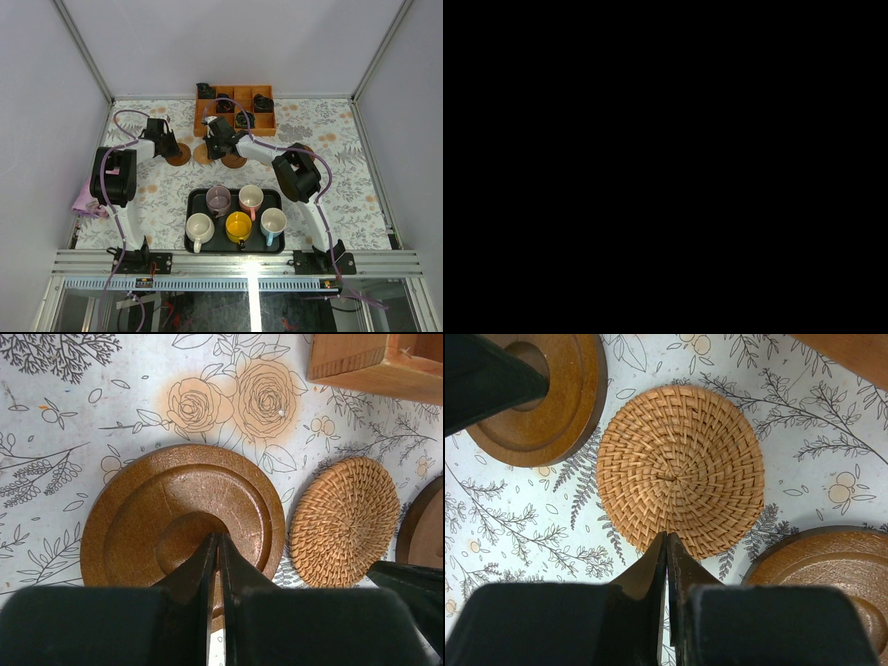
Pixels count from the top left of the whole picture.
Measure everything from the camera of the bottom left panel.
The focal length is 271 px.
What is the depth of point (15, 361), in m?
0.102
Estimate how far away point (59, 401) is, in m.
0.111
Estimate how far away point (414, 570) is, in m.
0.169
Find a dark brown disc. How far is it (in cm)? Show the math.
Pixel: (183, 518)
Endpoints: (87, 520), (281, 507)
Apparent span = sqrt((281 - 87)^2 + (520 - 507)^2) = 194 px
Actual span: about 10.0 cm
Depth = focal length * actual span / apparent span = 271 * 10.0 / 194 = 14.0 cm
